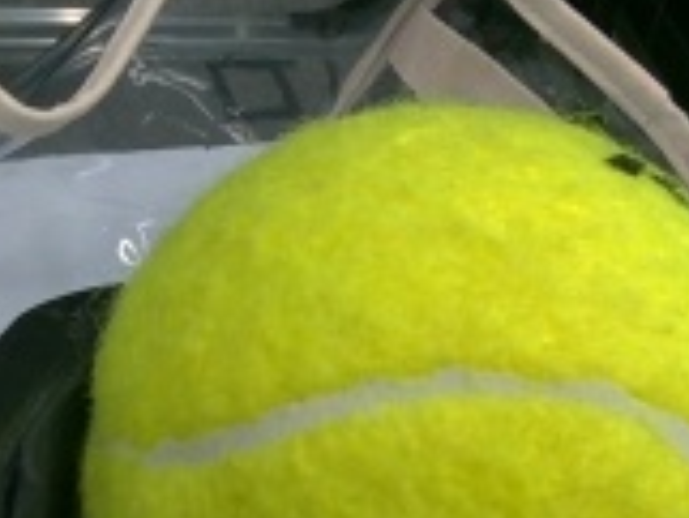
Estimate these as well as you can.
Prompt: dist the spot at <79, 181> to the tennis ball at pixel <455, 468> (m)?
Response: 0.390

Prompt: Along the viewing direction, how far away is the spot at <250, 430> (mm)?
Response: 64

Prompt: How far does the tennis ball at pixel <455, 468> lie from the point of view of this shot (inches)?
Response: 2.3

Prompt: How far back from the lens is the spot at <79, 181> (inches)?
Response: 16.7

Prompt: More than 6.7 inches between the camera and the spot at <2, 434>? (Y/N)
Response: N

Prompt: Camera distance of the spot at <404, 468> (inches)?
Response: 2.4

